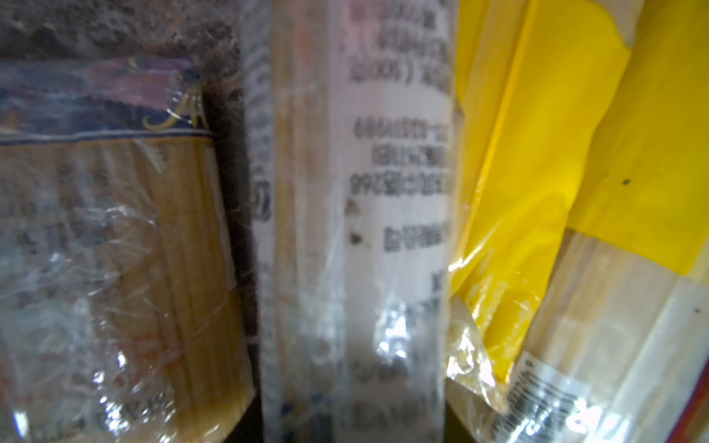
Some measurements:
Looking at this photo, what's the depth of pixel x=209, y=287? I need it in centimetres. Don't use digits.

Nine centimetres.

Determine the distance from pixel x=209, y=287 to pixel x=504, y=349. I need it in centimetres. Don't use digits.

Eleven centimetres.

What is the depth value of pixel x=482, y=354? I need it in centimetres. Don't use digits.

Nine centimetres.

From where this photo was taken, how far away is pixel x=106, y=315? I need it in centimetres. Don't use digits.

Eight centimetres.

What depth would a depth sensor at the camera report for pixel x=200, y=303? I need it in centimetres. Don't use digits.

Nine centimetres.

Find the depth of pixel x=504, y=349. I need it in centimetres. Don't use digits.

Nine centimetres.

